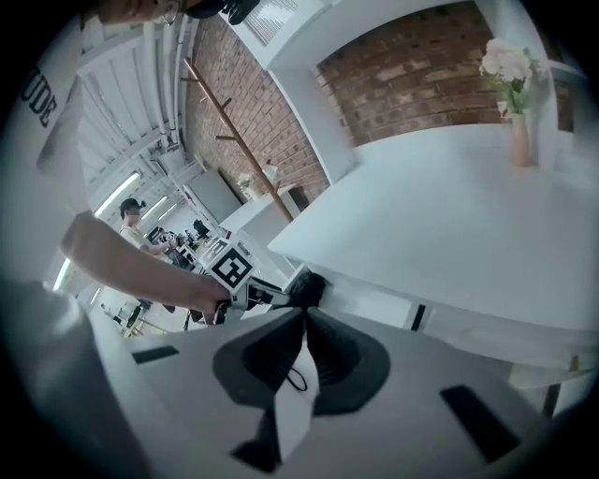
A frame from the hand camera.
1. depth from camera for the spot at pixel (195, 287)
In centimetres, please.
22.0
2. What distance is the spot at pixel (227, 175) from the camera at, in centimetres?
193.3
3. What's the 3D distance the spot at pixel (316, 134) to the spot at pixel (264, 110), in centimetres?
67.8
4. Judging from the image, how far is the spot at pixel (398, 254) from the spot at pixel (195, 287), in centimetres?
35.0
